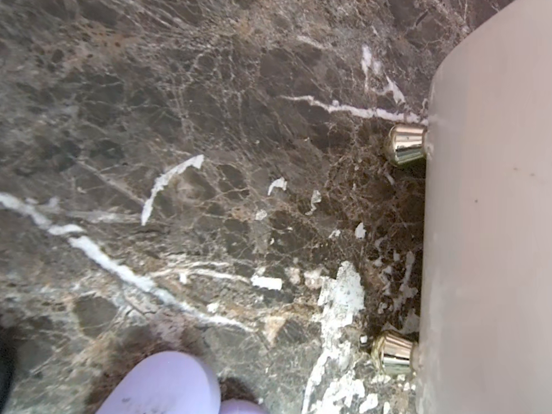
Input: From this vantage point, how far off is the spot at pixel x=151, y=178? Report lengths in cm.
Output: ~19.3 centimeters
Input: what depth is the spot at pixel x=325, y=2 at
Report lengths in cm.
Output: ~23.3 centimeters
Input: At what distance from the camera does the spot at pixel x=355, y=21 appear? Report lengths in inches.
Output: ~9.5 inches
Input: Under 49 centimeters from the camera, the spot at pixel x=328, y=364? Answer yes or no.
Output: yes
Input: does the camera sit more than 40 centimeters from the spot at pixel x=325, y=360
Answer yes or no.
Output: no
